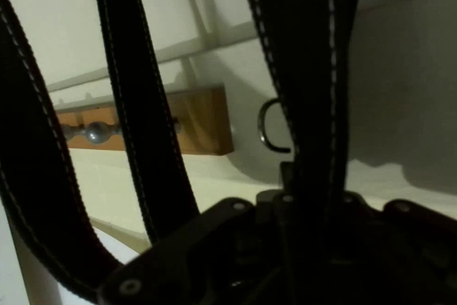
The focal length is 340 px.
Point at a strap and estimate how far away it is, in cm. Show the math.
Location: (153, 160)
Edge pixels: (117, 112), (165, 98)
Size in the image = √((165 − 117)² + (112 − 98)²) = 50 px
True size ≈ 2.4 cm
Depth = focal length × true size ÷ size in the image = 340 × 2.4 ÷ 50 = 16.3 cm
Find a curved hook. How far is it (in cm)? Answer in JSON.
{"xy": [283, 150], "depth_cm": 19.4}
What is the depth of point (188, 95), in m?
0.218
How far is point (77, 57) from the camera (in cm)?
40.4
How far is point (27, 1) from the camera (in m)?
0.465
